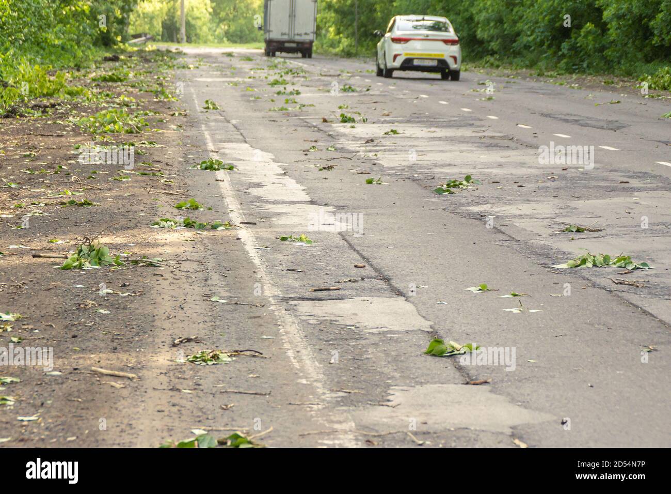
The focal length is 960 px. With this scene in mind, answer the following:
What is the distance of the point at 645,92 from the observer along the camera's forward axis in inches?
980

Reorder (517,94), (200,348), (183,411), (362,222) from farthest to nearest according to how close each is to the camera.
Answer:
1. (517,94)
2. (362,222)
3. (200,348)
4. (183,411)

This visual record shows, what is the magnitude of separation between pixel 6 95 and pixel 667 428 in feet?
58.4

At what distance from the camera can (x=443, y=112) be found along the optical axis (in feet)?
66.4

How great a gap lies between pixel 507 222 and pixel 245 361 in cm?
448

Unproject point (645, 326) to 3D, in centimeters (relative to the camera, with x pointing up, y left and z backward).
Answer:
(-48, -188, -585)

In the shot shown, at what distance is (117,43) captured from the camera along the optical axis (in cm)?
5231

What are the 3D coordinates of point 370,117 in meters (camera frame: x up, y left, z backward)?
(2.64, -0.72, -19.66)

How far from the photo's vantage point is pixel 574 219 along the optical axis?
917cm

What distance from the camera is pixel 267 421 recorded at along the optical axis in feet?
14.6

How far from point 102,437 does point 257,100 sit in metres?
20.3

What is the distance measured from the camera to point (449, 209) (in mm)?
9805

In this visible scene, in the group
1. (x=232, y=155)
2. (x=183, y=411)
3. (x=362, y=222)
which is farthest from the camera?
(x=232, y=155)

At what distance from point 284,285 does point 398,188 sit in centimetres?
447

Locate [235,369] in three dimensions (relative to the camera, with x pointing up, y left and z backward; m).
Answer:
(-0.65, 0.53, -5.12)

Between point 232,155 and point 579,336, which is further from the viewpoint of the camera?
point 232,155

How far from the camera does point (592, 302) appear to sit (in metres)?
6.38

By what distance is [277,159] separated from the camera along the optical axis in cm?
1349

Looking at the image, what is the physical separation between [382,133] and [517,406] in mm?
12539

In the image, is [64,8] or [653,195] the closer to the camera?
[653,195]

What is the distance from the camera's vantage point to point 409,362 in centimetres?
526

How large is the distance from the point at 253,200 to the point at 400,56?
21.3 m
